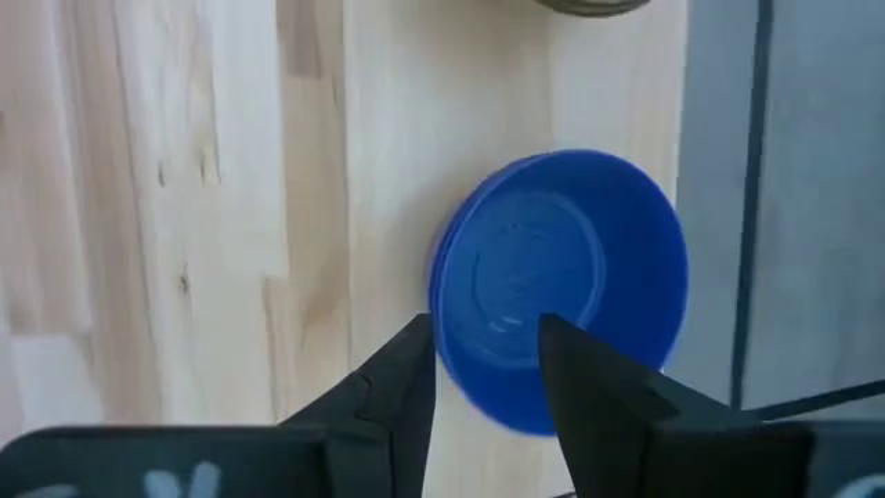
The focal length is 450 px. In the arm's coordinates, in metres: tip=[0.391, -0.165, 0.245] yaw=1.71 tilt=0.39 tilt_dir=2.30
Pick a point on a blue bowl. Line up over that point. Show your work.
Blue bowl: pixel (563, 244)
Where the gripper would land: (390, 258)
Offset right in the image: about 0.092 m
Offset up in the image: about 0.004 m
Image right, in the arm's axes = (cos(yaw), sin(yaw)) = (cos(1.71), sin(1.71)) = (-0.139, 0.990)
Image up, in the arm's axes = (-sin(yaw), cos(yaw)) = (-0.990, -0.139)
Move = offset right * image right + offset up * image up = 0.092 * (-0.139, 0.990) + 0.004 * (-0.990, -0.139) = (-0.017, 0.091) m
Target = tip + move = (0.391, -0.165) + (-0.017, 0.091) = (0.374, -0.074) m
Distance to move = sqrt((-0.017)^2 + 0.091^2) = 0.093 m
Already lined up (within 0.02 m)? 0.093 >= 0.02, so no
